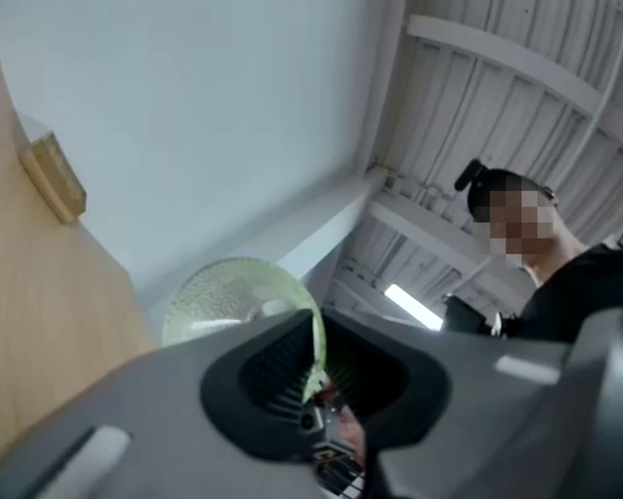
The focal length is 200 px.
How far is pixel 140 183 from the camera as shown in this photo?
51.0cm

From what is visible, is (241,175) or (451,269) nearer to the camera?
(241,175)

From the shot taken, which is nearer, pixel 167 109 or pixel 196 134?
pixel 167 109

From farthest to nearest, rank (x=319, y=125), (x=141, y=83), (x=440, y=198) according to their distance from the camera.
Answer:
1. (x=440, y=198)
2. (x=319, y=125)
3. (x=141, y=83)

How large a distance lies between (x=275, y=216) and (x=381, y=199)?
1.100 metres

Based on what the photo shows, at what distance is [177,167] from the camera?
1.898 feet

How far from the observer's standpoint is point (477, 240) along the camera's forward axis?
1.586 metres

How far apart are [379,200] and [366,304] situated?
189.0cm

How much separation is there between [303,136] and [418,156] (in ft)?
3.740

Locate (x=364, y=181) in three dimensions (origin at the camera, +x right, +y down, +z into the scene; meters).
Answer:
(0.461, -0.583, 1.613)

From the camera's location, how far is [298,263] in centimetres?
134.3

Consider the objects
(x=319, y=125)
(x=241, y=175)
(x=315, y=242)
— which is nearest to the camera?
(x=241, y=175)

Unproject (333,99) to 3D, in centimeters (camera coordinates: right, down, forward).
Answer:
(13.1, -83.0, 90.6)

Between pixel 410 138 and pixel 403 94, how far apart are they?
0.384 m

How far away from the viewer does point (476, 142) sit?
1.107m

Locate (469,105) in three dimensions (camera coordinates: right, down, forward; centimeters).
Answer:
(116.1, -97.4, 96.7)

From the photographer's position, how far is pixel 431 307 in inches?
99.44

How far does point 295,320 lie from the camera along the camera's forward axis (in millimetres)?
98

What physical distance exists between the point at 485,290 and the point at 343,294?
2093 millimetres

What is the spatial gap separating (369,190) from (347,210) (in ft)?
1.128

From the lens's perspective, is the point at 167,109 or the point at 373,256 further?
the point at 373,256

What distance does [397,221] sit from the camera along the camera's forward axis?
69.26 inches

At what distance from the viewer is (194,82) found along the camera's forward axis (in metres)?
0.421
